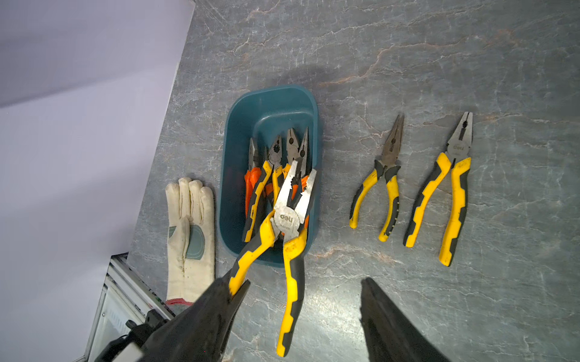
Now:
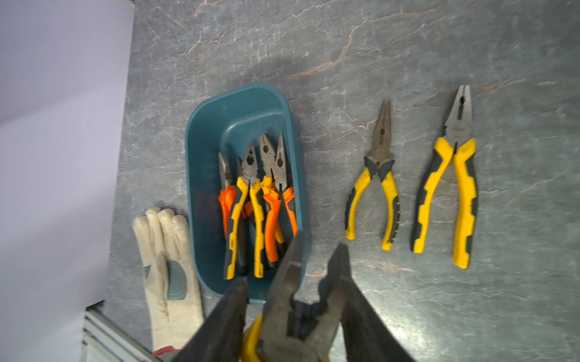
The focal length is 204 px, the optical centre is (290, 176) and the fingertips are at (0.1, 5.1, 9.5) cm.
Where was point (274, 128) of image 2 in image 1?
[301, 124]
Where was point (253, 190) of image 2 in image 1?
[275, 173]
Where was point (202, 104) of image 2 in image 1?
[244, 96]
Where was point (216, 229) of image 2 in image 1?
[238, 202]
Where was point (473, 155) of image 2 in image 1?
[468, 172]
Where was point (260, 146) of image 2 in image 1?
[287, 138]
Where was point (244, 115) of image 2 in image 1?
[276, 110]
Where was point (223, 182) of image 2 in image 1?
[250, 163]
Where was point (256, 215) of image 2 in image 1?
[275, 195]
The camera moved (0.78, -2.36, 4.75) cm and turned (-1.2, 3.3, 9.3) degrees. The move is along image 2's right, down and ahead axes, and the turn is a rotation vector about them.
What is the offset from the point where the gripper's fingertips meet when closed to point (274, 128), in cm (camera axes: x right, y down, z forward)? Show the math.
In image 1: (301, 124)
Lens distortion: small
With the camera's turn undone = (301, 124) rotated by (1.2, -3.3, -9.3) degrees = (280, 119)
Parallax in y = 119 - 128 = -9 px, too small to triangulate
Estimated depth: about 30.0 cm
Right of the camera: about -2.4 cm
Down from the camera: about -6.6 cm
Offset = (right, down, depth) - fingertips = (-2.4, -6.6, 30.0) - (0.1, 5.1, 9.5) = (-2.5, -11.7, 20.5) cm
Between the fingers? no
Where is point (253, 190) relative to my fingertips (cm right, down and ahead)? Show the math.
In image 1: (275, 173)
Lens distortion: small, but non-square pixels can throw off triangulation
Estimated depth: about 28.3 cm
Right of the camera: about -5.2 cm
Down from the camera: about 1.8 cm
Offset = (right, down, depth) - fingertips = (-5.2, 1.8, 28.3) - (0.1, 5.1, 9.5) = (-5.3, -3.3, 18.8) cm
Between the fingers? no
